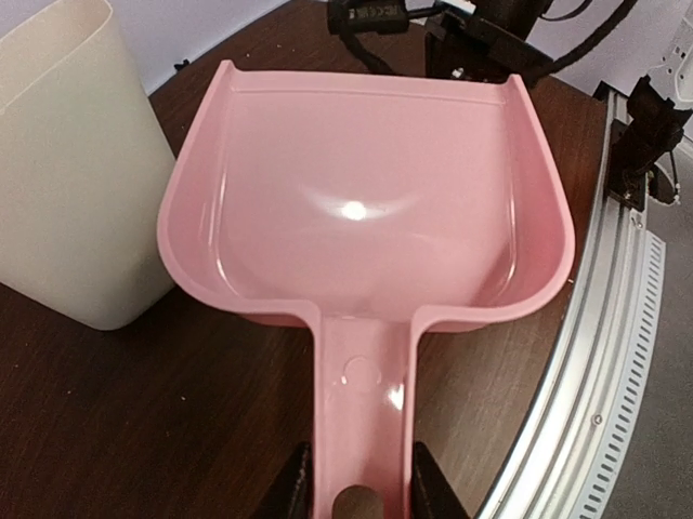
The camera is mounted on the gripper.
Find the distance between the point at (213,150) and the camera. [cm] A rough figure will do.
That's 14cm.
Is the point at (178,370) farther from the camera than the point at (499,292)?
yes
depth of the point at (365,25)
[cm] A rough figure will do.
Looks like 20cm.
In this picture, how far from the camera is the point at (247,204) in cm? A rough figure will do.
Depth: 14cm.
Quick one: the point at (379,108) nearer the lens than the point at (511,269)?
no
